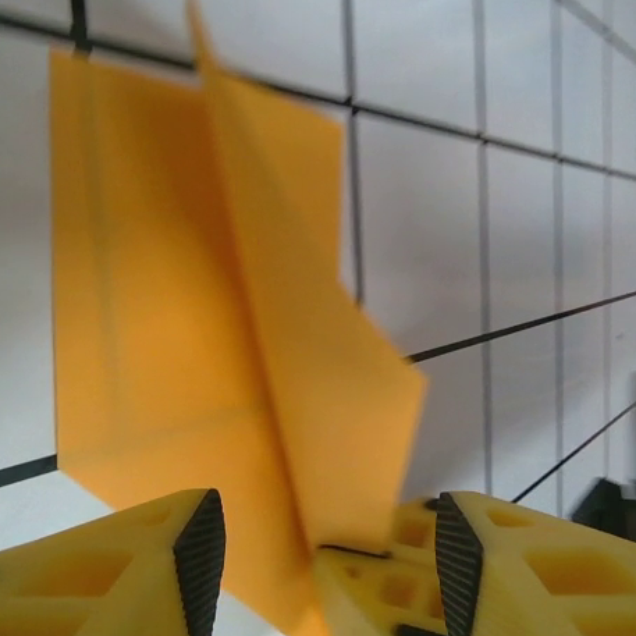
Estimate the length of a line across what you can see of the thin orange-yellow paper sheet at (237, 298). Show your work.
True size ≈ 16.0 cm
Edges: (233, 79), (243, 601)
Size in the image = √((243 - 233)² + (601 - 79)²) = 522 px
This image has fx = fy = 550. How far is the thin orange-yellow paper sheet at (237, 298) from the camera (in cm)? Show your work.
Distance = focal length × true size / size in the image = 550 × 16.0 / 522 = 16.9 cm
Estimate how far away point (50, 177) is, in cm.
12.7
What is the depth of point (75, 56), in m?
0.13
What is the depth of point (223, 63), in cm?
16.0
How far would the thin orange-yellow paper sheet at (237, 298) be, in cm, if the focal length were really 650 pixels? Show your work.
Distance = focal length × true size / size in the image = 650 × 16.0 / 522 = 19.9 cm
